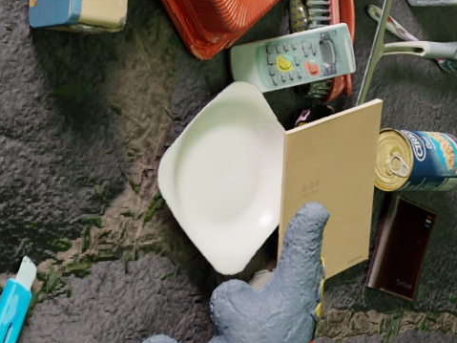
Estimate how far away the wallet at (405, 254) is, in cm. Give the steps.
Endpoints: (412, 202), (389, 294)
True size ≈ 12.1 cm
Size in pixels = sqrt((412 - 389)^2 + (294 - 202)^2) = 95 px
Focal length ≈ 880 px
Depth = focal length * true size / size in pixels = 880 * 12.1 / 95 = 112.1 cm
